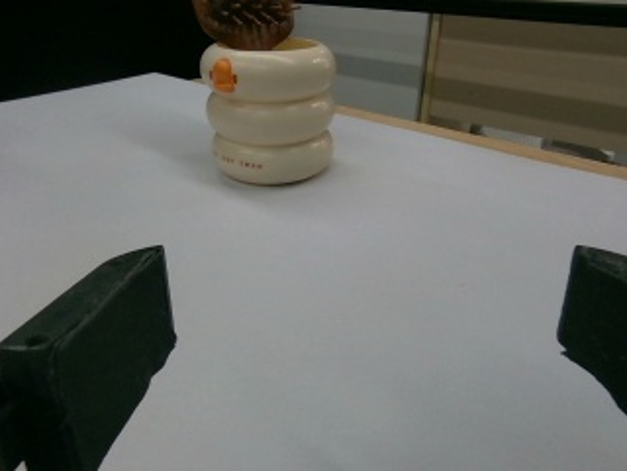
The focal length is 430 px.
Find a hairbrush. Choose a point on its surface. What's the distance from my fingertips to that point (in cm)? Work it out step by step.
Where the fingertips would meet: pixel (360, 259), depth ≈ 11.2 cm
Hairbrush: pixel (245, 24), depth ≈ 31.1 cm
Ahead = object depth - fingertip depth = 31.1 - 11.2 = 19.9 cm
Right of the fingertips ≈ -6.8 cm
Down from the fingertips ≈ -16.1 cm
Total distance = √(ahead² + right² + down²) = √(19.9² + (-6.8)² + (-16.1)²) = 26.5 cm
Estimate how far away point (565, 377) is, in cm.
18.5
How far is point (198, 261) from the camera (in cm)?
25.4
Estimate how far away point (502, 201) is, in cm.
32.6
